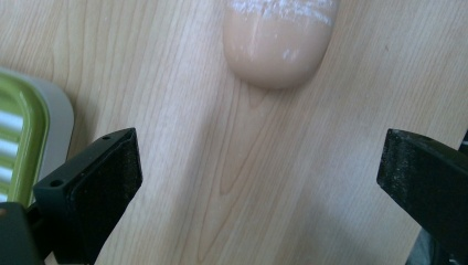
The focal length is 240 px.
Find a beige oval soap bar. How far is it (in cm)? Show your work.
Pixel: (277, 35)
Edges: (223, 44), (327, 44)
Apparent size = 327 - 223 = 104 px
True size ~ 5.4 cm
Distance = focal length * true size / apparent size = 240 * 5.4 / 104 = 12.5 cm
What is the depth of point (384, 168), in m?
0.09
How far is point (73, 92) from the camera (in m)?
0.15
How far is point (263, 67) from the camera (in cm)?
12.3
